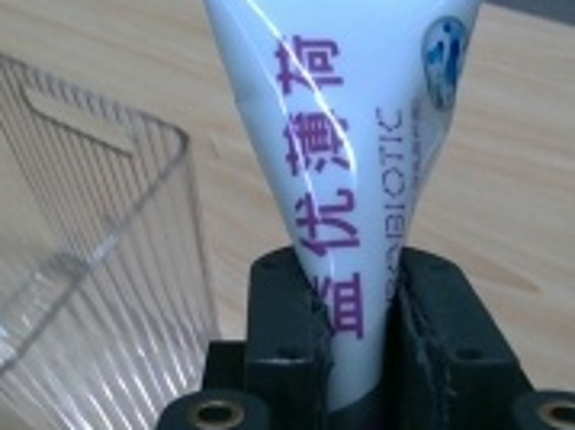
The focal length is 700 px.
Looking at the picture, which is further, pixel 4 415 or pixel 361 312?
pixel 4 415

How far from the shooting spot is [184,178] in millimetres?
211

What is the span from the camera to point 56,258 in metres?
0.32

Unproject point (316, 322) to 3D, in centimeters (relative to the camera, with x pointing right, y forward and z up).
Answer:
(0.4, 8.5, -1.3)

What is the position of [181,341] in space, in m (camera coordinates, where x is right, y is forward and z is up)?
(-0.039, 0.256, -0.047)

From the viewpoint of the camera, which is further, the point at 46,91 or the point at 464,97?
the point at 464,97

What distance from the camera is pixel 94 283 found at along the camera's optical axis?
0.622 feet

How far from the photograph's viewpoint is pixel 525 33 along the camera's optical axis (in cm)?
41.2

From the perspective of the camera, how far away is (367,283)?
0.292 ft

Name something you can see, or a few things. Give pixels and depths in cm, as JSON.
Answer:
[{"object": "tube", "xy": [338, 178], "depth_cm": 8.7}]

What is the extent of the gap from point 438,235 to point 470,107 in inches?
3.53

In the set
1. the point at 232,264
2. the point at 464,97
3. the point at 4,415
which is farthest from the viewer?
the point at 464,97

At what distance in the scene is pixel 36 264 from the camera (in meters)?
0.31

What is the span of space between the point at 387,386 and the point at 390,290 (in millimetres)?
13

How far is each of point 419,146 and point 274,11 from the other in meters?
0.02

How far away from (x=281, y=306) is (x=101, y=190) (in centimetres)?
19.1

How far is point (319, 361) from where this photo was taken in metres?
0.08

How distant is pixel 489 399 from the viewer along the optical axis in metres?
0.07
